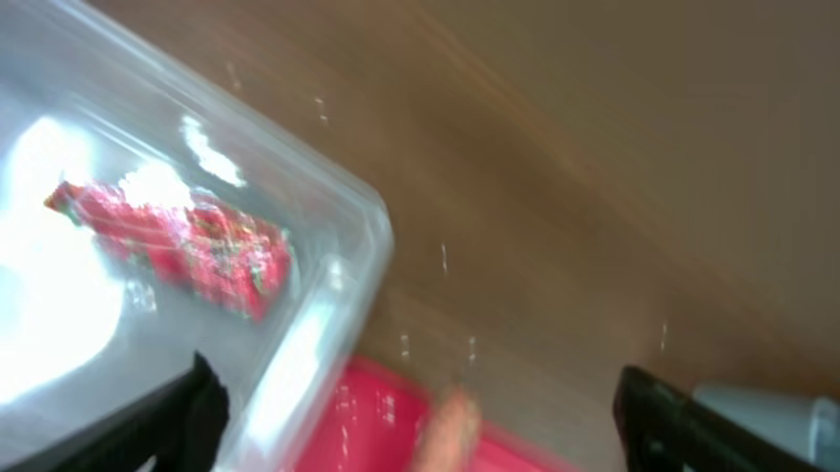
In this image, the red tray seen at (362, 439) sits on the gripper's left.
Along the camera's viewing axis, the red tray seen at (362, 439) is 29.5cm out.
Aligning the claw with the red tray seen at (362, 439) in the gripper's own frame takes 4.0cm to the left and 18.5cm down.
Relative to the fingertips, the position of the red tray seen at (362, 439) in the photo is lower.
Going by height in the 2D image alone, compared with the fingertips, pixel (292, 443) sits lower.
